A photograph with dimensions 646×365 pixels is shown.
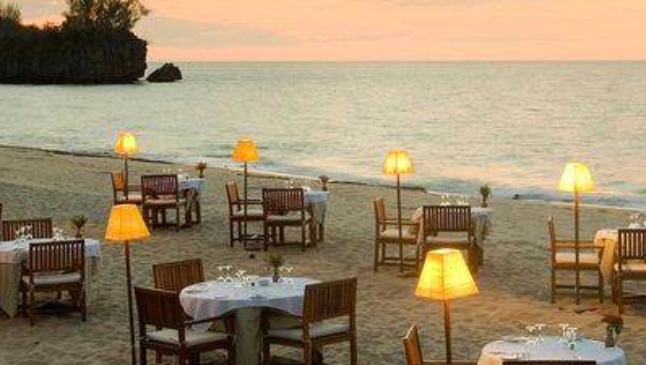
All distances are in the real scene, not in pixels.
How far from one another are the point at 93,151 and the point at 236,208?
33861mm

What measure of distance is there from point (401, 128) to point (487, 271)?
56.1 meters

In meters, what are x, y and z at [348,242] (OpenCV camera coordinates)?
(0.49, 1.16, 19.74)

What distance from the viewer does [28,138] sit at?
62.7m

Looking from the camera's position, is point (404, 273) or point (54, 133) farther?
point (54, 133)

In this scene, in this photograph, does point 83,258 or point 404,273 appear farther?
point 404,273

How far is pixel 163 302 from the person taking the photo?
9.97 meters

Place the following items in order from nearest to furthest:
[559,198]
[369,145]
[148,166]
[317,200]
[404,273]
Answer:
[404,273], [317,200], [559,198], [148,166], [369,145]

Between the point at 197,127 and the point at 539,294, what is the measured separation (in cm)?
6436

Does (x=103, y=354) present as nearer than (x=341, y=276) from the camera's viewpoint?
Yes

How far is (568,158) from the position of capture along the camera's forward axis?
50.2 meters

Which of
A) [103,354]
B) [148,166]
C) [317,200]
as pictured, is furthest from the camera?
[148,166]

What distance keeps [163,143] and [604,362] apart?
187ft

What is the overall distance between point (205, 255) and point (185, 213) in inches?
149

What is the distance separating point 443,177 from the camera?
142ft

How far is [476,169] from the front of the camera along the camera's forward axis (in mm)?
46028

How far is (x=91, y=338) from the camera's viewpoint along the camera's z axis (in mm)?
12531

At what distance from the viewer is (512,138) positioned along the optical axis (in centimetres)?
6233

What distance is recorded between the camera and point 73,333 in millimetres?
12792

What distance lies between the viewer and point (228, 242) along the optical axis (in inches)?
785

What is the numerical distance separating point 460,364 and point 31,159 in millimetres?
36453

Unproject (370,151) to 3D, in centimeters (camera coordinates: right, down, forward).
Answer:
(267, -171, 5657)

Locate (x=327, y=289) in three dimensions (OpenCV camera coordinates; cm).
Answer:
(5, 106, 1021)
